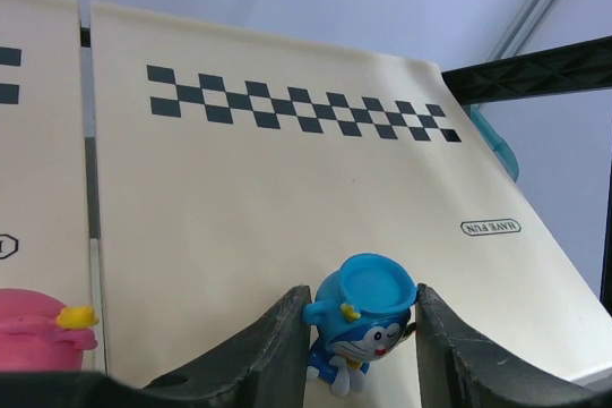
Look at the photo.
- If the photo were cut vertically halfway between the pink-hooded toy @ column 40, row 333 and the blue toy @ column 359, row 313, would the pink-hooded toy @ column 40, row 333 be on the left or right piece?
- Left.
- Would the pink-hooded toy @ column 40, row 333 have to move leftward in the image to sit directly above or below the blue toy @ column 359, row 313?
- No.
